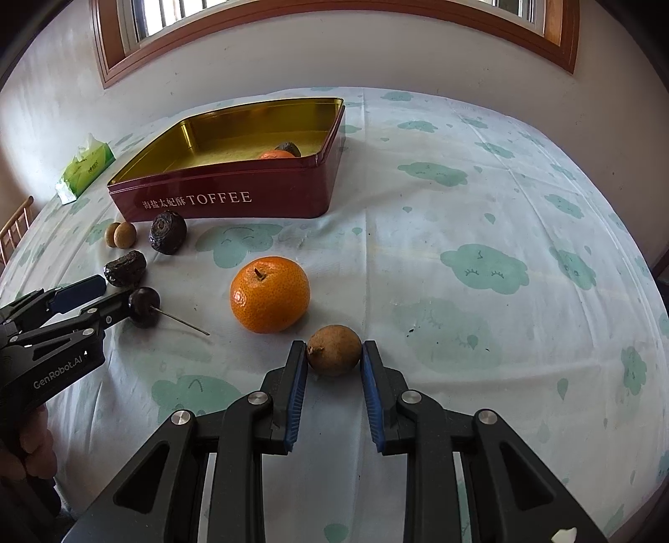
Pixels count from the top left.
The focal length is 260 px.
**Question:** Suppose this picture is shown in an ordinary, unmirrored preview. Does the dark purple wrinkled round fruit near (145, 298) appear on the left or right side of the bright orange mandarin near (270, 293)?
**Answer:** left

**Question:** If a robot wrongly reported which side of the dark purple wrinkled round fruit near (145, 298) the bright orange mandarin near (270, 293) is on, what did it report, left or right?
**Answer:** left

